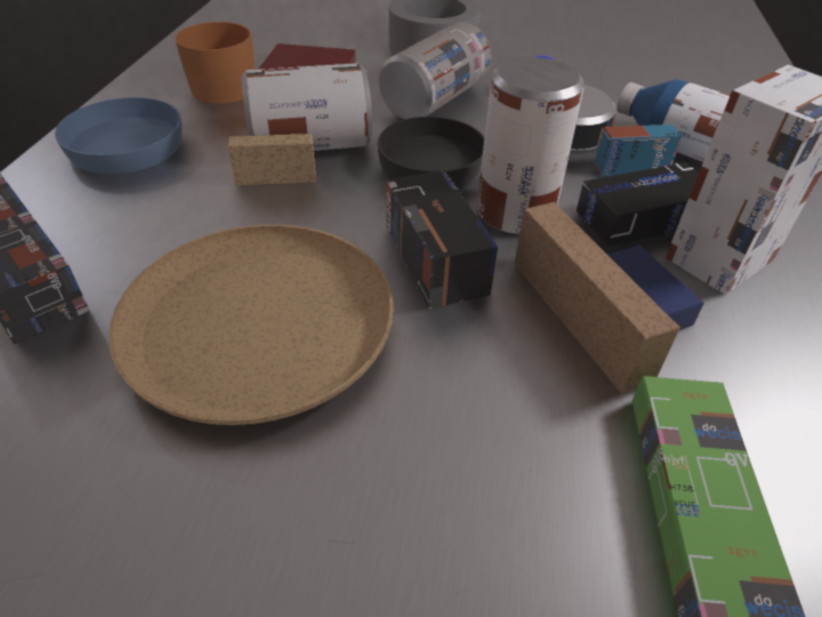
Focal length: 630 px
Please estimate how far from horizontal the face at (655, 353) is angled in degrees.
90

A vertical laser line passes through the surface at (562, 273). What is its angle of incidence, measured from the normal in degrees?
90

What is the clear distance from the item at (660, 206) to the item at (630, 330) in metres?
0.06

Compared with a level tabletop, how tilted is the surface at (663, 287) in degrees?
0

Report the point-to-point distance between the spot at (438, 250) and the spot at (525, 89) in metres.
0.13

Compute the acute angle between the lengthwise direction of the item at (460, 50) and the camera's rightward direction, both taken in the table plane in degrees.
55

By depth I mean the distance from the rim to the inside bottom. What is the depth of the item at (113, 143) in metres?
0.02

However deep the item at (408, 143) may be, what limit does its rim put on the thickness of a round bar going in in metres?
0.10

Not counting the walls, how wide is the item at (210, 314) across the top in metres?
0.18

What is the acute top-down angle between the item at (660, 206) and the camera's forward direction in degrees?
69

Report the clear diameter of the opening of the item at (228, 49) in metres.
0.07

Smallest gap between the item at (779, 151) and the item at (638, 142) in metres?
0.08

